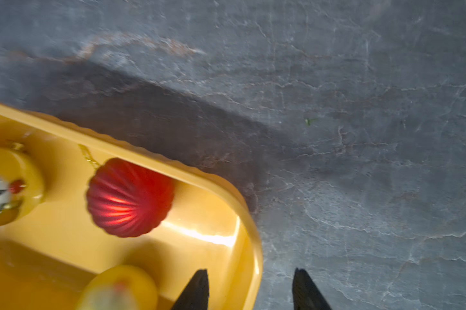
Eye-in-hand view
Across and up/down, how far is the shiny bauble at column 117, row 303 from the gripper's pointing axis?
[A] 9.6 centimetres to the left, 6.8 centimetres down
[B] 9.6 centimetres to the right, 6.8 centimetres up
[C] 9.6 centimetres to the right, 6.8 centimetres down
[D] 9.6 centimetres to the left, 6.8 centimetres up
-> A
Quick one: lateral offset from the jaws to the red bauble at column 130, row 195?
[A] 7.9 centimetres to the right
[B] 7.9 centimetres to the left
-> B
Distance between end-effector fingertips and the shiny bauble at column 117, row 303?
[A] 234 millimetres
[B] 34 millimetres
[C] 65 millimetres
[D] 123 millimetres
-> D
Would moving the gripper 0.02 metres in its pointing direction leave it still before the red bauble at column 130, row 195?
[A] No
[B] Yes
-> B
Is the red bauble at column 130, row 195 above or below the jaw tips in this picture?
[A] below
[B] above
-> B
